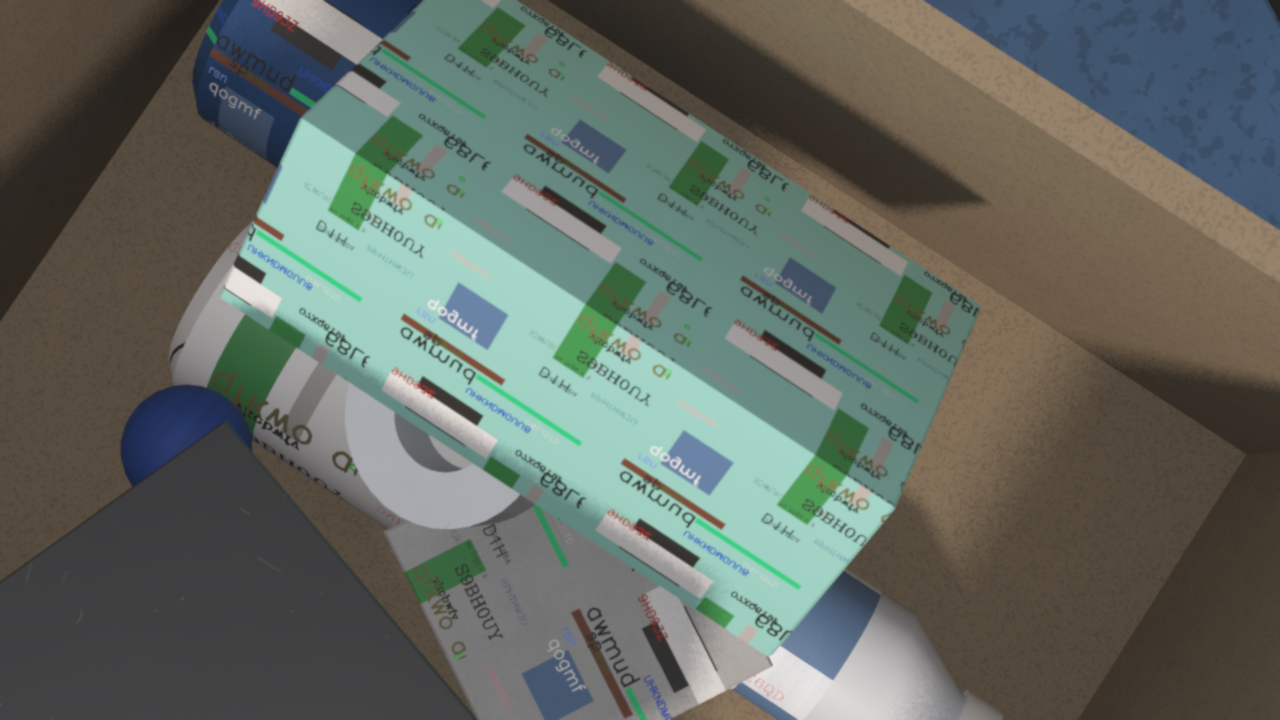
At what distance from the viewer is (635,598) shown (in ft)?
2.056

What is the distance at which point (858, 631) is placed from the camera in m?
0.676

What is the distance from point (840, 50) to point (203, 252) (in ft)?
0.874

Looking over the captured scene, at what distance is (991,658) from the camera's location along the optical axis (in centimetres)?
72.6

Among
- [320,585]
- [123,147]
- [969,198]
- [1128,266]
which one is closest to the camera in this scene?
[320,585]

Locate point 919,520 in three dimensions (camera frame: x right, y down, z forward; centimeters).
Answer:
(9.5, 5.4, 73.0)

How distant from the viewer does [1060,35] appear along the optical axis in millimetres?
745

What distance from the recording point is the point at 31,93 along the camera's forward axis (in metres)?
0.634

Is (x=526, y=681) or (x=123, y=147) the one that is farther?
(x=123, y=147)

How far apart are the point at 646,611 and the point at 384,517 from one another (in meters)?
0.099

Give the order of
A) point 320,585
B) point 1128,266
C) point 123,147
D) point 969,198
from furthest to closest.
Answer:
point 123,147 > point 969,198 > point 1128,266 > point 320,585

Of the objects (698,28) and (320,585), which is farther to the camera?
(698,28)

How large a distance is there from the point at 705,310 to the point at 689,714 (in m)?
0.232

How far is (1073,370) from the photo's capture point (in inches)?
28.88

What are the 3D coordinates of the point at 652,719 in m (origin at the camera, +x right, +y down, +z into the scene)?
(0.004, 0.104, 0.624)

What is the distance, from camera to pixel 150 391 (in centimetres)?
73.2

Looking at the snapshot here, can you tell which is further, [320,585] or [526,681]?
[526,681]

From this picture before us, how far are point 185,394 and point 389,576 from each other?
0.110 m

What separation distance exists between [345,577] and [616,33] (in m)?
0.279

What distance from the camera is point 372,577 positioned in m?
0.727

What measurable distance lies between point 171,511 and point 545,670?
0.499 ft

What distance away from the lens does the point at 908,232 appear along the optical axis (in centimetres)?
73.3

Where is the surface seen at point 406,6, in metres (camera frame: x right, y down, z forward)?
(-0.072, -0.110, 0.669)
